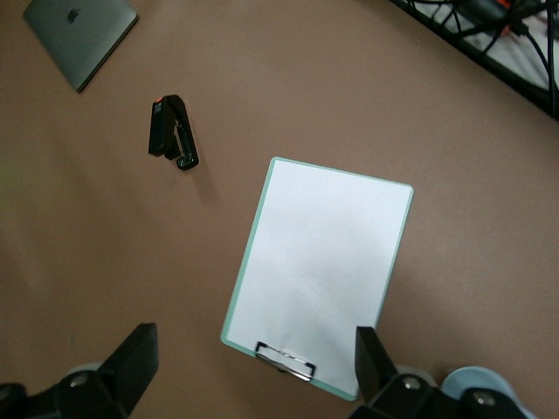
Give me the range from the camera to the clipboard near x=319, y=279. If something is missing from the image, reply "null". From the lens, the clipboard near x=319, y=279 is about 49.6 centimetres away.
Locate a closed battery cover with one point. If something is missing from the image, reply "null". null
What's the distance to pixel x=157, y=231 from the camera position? Seen from the camera, pixel x=157, y=231 lies at a depth of 61.0 centimetres.
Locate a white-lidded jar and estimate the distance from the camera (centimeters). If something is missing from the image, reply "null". null
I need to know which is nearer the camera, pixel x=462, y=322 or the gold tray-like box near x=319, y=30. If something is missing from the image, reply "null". null
